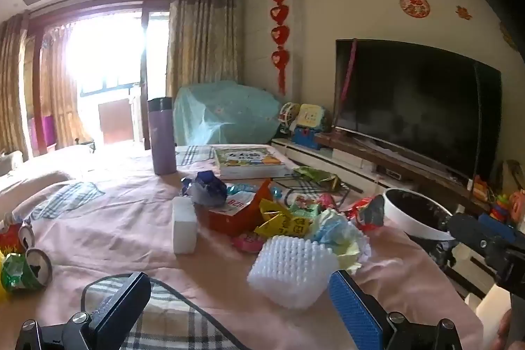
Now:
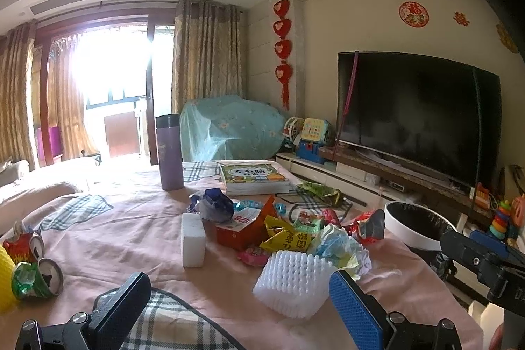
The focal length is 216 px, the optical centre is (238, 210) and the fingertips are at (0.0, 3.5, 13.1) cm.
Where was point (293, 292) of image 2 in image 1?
[290, 280]
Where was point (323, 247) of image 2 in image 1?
[322, 232]
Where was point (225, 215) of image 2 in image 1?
[218, 199]
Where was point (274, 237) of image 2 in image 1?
[269, 222]
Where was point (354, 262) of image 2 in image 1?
[354, 249]
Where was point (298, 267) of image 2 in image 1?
[295, 254]
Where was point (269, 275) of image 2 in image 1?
[264, 262]
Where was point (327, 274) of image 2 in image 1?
[327, 262]
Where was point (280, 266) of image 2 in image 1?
[276, 252]
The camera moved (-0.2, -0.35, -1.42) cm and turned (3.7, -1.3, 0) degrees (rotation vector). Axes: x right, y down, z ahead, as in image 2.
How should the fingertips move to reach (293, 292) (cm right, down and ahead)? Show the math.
Same point in image 1: (290, 280)
Lens distortion: small
Without the rotation = (290, 280) rotated by (-3.7, 1.3, 0) degrees = (297, 296)
Parallax in x = 297 - 293 = 4 px, too small to triangulate
Depth by eye ≈ 18.3 cm
Right of the camera ≈ 5.0 cm
Down from the camera ≈ 7.5 cm
Offset = (right, down, depth) - fingertips = (5.0, 7.5, 18.3) - (0.0, 3.5, 13.1) = (5.0, 4.0, 5.2) cm
Between the fingers? no
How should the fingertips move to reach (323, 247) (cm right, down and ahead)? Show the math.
Same point in image 1: (322, 232)
Lens distortion: small
Without the rotation = (322, 232) rotated by (-3.7, 1.3, 0) degrees = (328, 246)
Parallax in x = 328 - 323 = 5 px, too small to triangulate
Depth by eye ≈ 23.6 cm
Right of the camera ≈ 10.0 cm
Down from the camera ≈ 4.3 cm
Offset = (right, down, depth) - fingertips = (10.0, 4.3, 23.6) - (0.0, 3.5, 13.1) = (10.0, 0.8, 10.5) cm
Between the fingers? no
